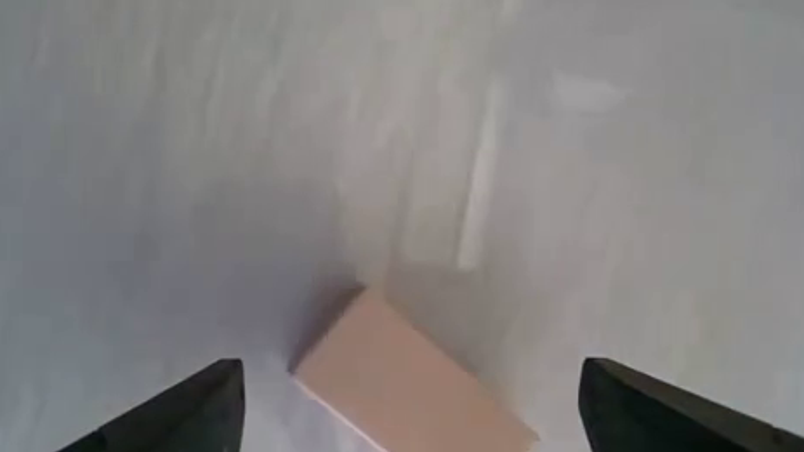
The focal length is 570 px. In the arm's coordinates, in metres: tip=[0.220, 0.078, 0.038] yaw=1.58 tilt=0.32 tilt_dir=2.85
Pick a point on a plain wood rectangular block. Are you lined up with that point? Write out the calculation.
Plain wood rectangular block: at (412, 400)
Where the gripper would land: (384, 363)
Error right in the image ~ 0.007 m
Error up in the image ~ -0.009 m
Image right, in the arm's axes = (cos(yaw), sin(yaw)) = (cos(1.58), sin(1.58)) = (-0.009, 1.000)
Image up, in the arm's axes = (-sin(yaw), cos(yaw)) = (-1.000, -0.009)
Move = error right * image right + error up * image up = 0.007 * (-0.009, 1.000) + (-0.009) * (-1.000, -0.009) = (0.009, 0.007) m
Goal = tip + move = (0.220, 0.078) + (0.009, 0.007) = (0.229, 0.085) m
Distance to move = sqrt(0.009**2 + 0.007**2) = 0.011 m
Lined up (within 0.02 m)? 0.011 < 0.02, so yes
